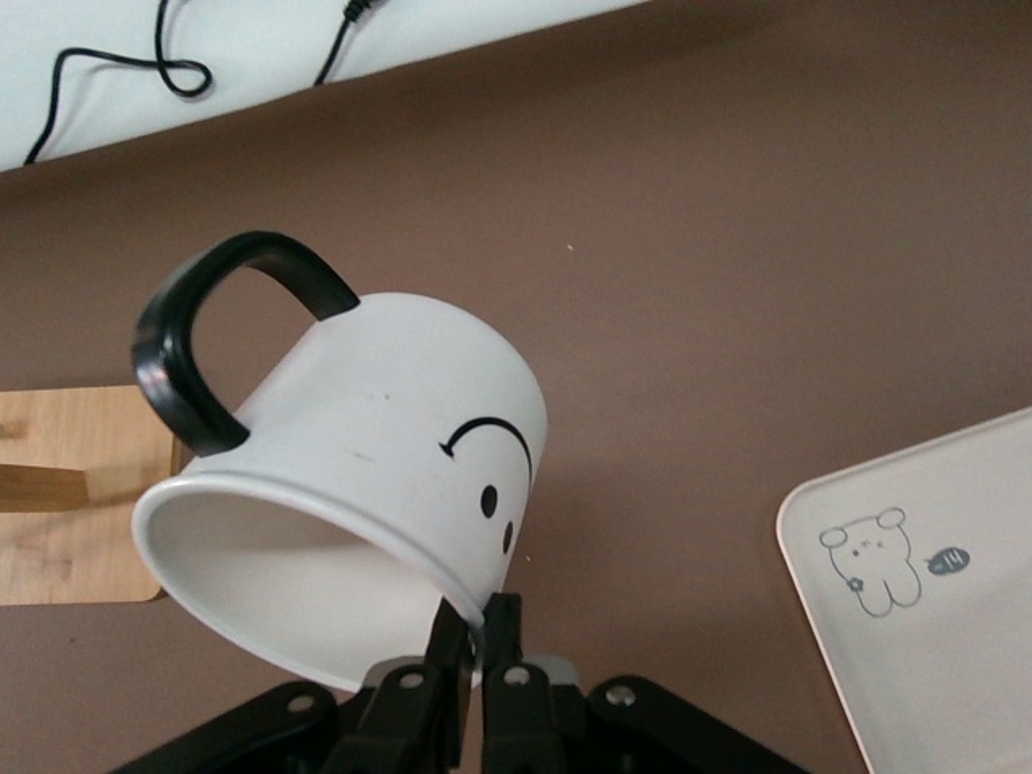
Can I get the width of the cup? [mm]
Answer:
90 mm wide.
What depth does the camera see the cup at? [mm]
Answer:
Somewhere near 128 mm.
